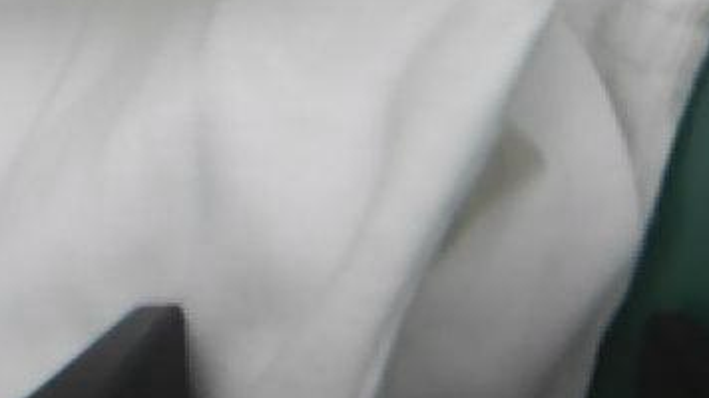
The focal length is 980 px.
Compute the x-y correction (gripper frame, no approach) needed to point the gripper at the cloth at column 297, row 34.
It's 17 millimeters left and 35 millimeters up in the gripper's frame.
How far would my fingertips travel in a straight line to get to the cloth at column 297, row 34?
About 51 millimeters straight-line.
